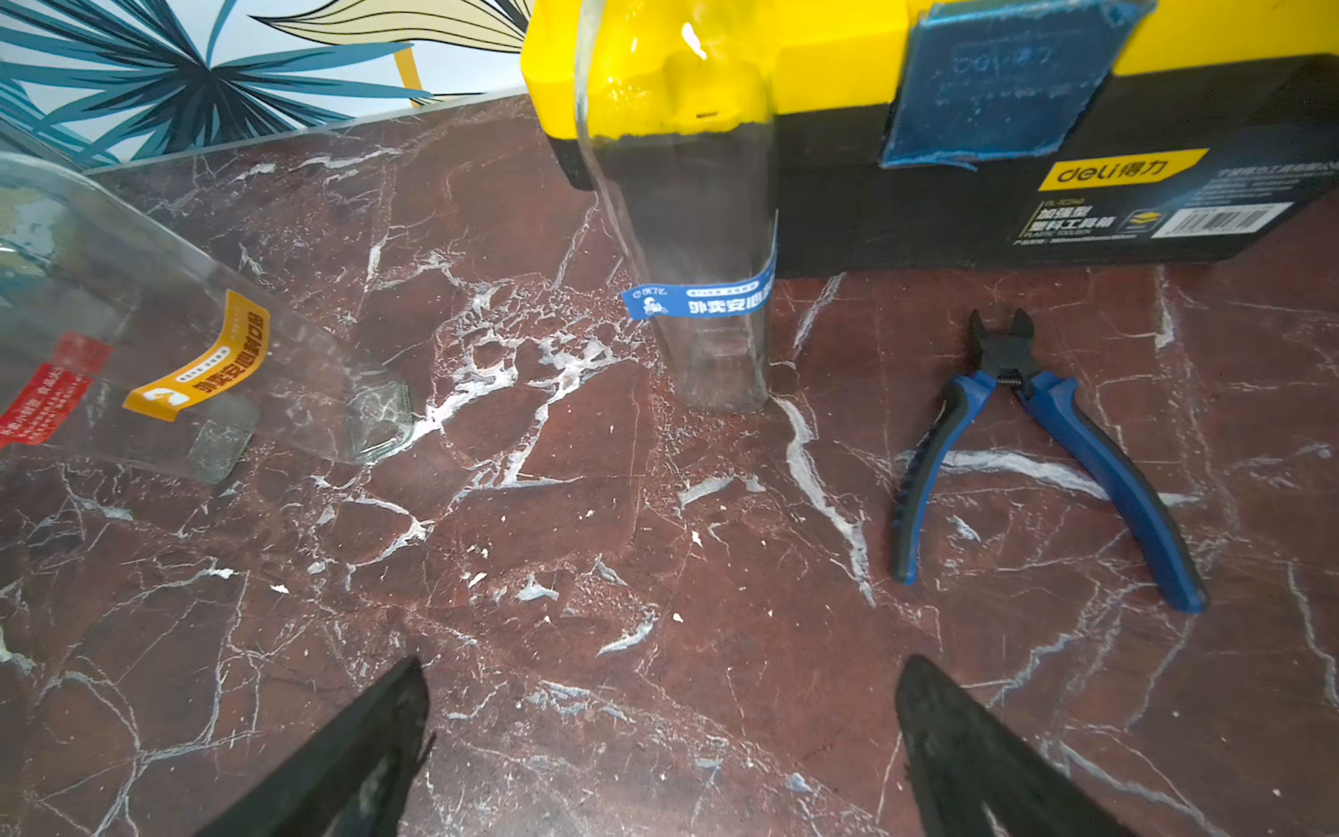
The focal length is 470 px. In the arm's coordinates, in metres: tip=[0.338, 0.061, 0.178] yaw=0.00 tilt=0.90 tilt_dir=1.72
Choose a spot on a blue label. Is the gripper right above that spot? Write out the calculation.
Blue label: at (676, 300)
Going straight down, the gripper lands at: (720, 657)
Error right in the image ≈ -0.002 m
Error up in the image ≈ 0.117 m
Image right, in the arm's axes = (cos(yaw), sin(yaw)) = (cos(0.00), sin(0.00)) = (1.000, 0.000)
Image up, in the arm's axes = (-sin(yaw), cos(yaw)) = (0.000, 1.000)
Move = error right · image right + error up · image up = -0.002 · (1.000, 0.000) + 0.117 · (0.000, 1.000) = (-0.002, 0.117) m
Goal = tip + move = (0.338, 0.061) + (-0.002, 0.117) = (0.336, 0.178) m
Length of the move = √((-0.002)² + 0.117²) = 0.117 m
Lined up (within 0.02 m)? 0.117 ≥ 0.02, so no
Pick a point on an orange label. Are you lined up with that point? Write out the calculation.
Orange label: at (234, 356)
Going straight down, the gripper lands at: (720, 657)
Error right in the image ≈ -0.212 m
Error up in the image ≈ 0.118 m
Image right, in the arm's axes = (cos(yaw), sin(yaw)) = (cos(0.00), sin(0.00)) = (1.000, 0.000)
Image up, in the arm's axes = (-sin(yaw), cos(yaw)) = (0.000, 1.000)
Move = error right · image right + error up · image up = -0.212 · (1.000, 0.000) + 0.118 · (0.000, 1.000) = (-0.212, 0.118) m
Goal = tip + move = (0.338, 0.061) + (-0.212, 0.118) = (0.126, 0.179) m
Length of the move = √((-0.212)² + 0.118²) = 0.243 m
Lined up (within 0.02 m)? 0.243 ≥ 0.02, so no
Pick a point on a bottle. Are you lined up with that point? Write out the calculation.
Bottle: at (676, 134)
Going straight down, the gripper lands at: (720, 657)
Error right in the image ≈ 0.008 m (as if seen from straight overhead; perspective puts the point's pixel left of the landing spot)
Error up in the image ≈ 0.117 m
Image right, in the arm's axes = (cos(yaw), sin(yaw)) = (cos(0.00), sin(0.00)) = (1.000, 0.000)
Image up, in the arm's axes = (-sin(yaw), cos(yaw)) = (0.000, 1.000)
Move = error right · image right + error up · image up = 0.008 · (1.000, 0.000) + 0.117 · (0.000, 1.000) = (0.008, 0.117) m
Goal = tip + move = (0.338, 0.061) + (0.008, 0.117) = (0.346, 0.178) m
Length of the move = √(0.008² + 0.117²) = 0.117 m
Lined up (within 0.02 m)? 0.117 ≥ 0.02, so no
